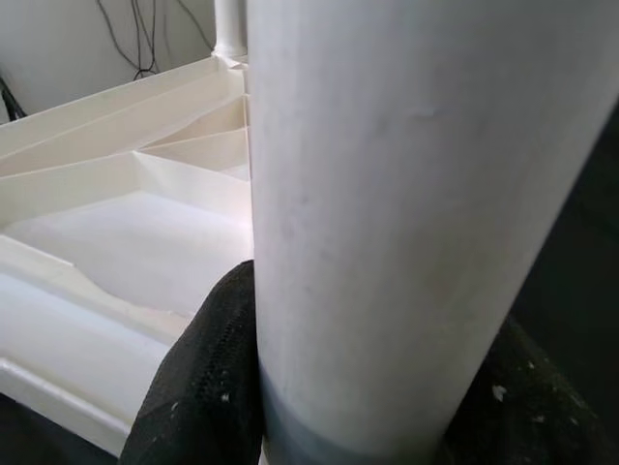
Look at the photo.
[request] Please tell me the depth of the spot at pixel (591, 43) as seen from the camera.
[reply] The spot at pixel (591, 43) sits about 4.5 centimetres away.
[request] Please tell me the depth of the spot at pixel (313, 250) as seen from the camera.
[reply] The spot at pixel (313, 250) sits about 5.2 centimetres away.
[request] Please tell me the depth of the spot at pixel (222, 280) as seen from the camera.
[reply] The spot at pixel (222, 280) sits about 7.8 centimetres away.
